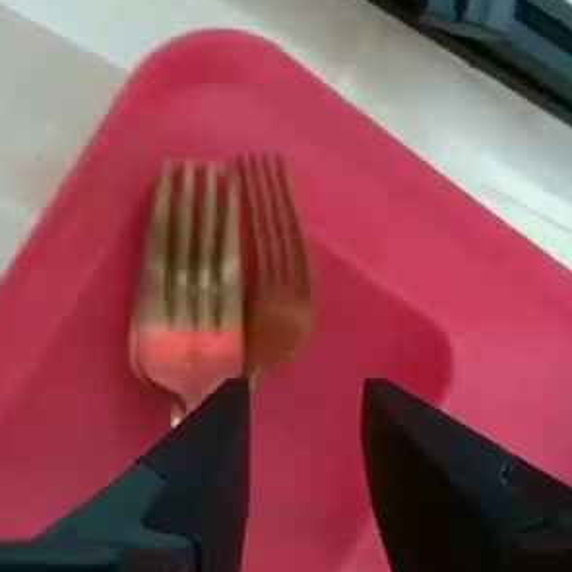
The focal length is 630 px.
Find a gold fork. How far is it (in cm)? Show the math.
Location: (189, 340)
Endpoints: (138, 292), (241, 292)
Size in pixels = 241 - 138 = 103 px
True size ≈ 2.5 cm
Depth = focal length · true size / size in pixels = 630 · 2.5 / 103 = 15.3 cm
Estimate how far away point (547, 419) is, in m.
0.204
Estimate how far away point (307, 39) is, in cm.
18.2
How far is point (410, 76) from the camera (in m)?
0.188
